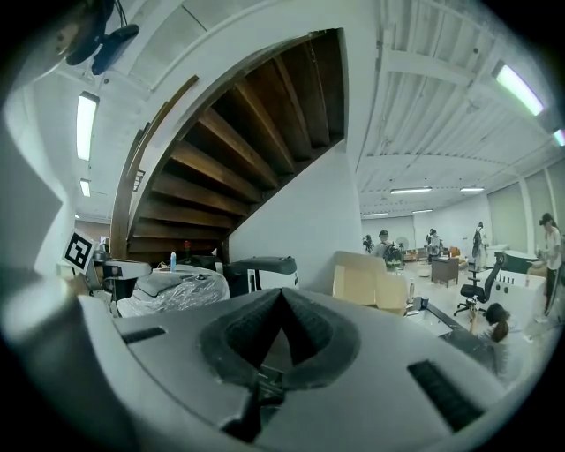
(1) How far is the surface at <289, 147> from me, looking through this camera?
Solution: 1.276 meters
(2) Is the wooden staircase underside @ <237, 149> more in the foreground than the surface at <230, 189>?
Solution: Yes
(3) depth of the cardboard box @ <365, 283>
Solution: 0.768 meters
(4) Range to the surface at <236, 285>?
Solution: 1.131 meters
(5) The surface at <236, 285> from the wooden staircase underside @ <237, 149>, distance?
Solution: 1.148 meters
